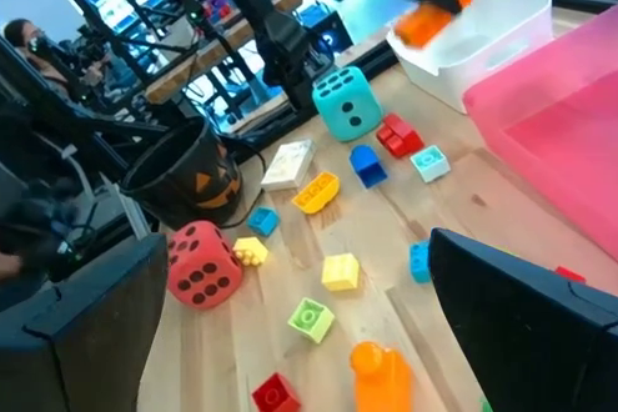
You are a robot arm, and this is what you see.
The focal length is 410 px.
Suppose the wrist-camera picture is spun 180 degrees. Of the yellow block at (341, 266) or the orange block at (383, 373), which ends up closer to the image's top?
The orange block.
If the picture were flipped upside down, would the yellow block at (341, 266) be above the orange block at (383, 373)?
No.
